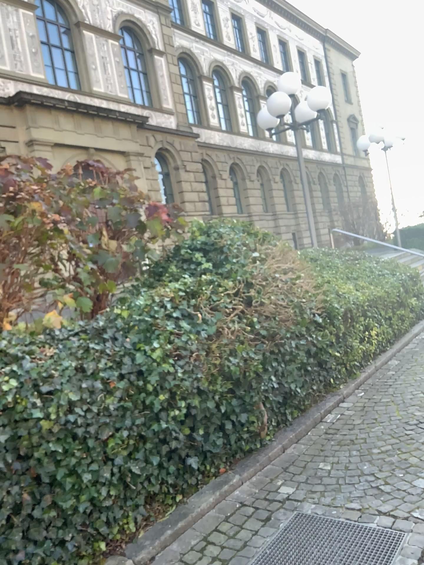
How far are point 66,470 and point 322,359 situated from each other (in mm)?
3060

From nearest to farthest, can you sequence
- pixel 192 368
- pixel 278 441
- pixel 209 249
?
pixel 192 368 → pixel 278 441 → pixel 209 249

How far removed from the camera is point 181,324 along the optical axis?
343 centimetres

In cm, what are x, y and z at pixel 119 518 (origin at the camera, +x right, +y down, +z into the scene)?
(-52, 137, 267)

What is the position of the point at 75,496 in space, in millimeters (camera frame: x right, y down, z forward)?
(-710, 1152, 2475)

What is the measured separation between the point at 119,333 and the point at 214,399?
0.89 meters

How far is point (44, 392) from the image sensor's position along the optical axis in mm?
2521

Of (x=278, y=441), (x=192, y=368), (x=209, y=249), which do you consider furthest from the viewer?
(x=209, y=249)

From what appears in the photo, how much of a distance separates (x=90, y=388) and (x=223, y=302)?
1.37 meters

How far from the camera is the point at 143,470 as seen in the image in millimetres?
2863

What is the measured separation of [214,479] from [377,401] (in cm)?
198

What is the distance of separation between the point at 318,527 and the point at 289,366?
169cm

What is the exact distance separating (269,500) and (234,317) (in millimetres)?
1412

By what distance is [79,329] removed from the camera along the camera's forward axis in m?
3.02

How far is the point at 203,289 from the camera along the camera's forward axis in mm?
3709

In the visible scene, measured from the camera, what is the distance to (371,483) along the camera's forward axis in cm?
306

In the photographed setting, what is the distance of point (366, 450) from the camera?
11.7 ft

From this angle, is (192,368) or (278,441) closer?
(192,368)

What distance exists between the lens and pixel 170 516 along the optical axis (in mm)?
2885

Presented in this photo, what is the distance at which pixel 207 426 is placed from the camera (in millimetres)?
3418

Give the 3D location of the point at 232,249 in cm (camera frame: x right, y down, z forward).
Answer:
(20, -25, 443)

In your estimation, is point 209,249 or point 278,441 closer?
point 278,441
